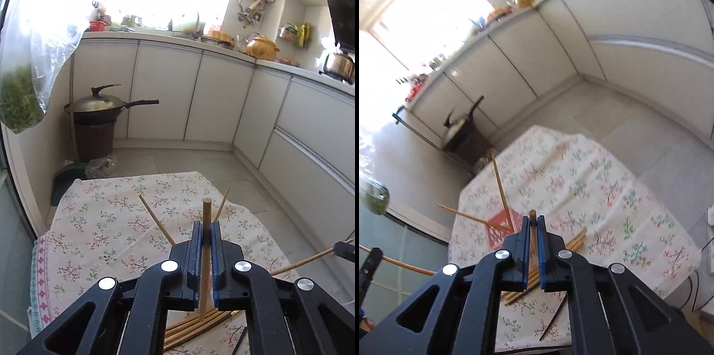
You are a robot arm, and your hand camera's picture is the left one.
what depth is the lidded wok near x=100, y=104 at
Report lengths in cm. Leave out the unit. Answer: 90.9
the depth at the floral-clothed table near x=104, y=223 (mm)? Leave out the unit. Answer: 491
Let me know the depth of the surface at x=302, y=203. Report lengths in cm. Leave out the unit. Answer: 87.8
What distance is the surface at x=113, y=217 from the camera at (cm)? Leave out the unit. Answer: 51.0
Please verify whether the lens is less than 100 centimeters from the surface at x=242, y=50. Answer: no
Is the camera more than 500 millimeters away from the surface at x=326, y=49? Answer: yes
